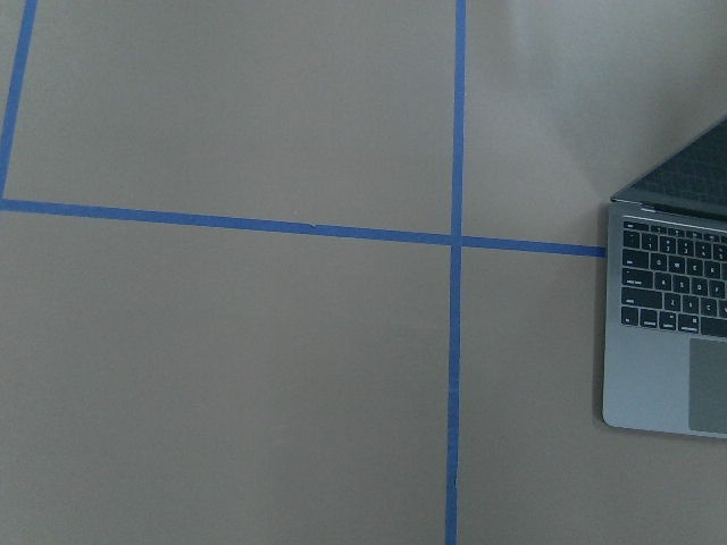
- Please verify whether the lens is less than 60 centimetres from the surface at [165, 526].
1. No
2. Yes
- 2.
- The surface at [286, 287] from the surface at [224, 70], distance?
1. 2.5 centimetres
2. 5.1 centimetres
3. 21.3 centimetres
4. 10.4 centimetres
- 3.
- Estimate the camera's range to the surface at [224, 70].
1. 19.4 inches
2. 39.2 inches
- 1.
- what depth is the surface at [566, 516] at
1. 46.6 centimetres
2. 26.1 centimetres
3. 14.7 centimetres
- 1.
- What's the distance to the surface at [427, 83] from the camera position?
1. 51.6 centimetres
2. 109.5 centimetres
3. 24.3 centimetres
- 1.
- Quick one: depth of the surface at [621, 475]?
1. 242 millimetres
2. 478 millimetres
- 2.
